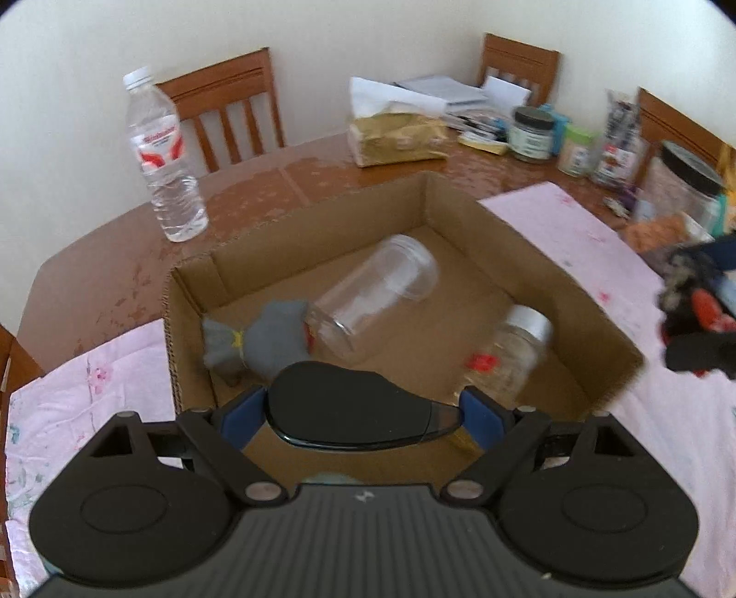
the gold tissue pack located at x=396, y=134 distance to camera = 425 millimetres
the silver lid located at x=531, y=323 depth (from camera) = 197 millimetres
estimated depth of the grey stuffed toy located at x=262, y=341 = 213 millimetres
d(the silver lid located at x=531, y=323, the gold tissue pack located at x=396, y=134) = 342 millimetres
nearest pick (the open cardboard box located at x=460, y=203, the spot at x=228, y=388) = the spot at x=228, y=388
